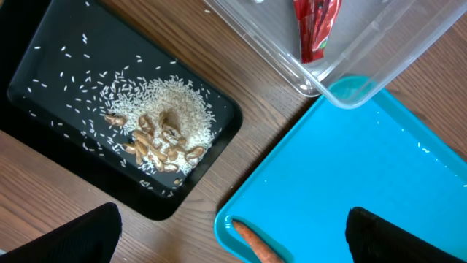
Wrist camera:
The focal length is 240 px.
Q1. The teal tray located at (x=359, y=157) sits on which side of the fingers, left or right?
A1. Right

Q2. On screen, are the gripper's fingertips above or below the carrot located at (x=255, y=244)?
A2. Above

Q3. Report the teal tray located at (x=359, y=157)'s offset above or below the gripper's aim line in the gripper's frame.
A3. Down: 4.0 inches

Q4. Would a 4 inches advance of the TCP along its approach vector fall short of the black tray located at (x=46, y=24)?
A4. Yes

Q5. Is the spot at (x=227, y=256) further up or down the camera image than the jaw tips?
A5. Down

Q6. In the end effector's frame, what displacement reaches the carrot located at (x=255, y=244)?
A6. Right: 1.2 inches / down: 8.7 inches / forward: 6.4 inches

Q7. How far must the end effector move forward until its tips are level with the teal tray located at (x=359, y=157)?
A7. Around 8.1 inches

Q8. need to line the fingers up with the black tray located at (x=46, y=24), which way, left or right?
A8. Left

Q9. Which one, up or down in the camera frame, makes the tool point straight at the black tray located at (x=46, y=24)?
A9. Up

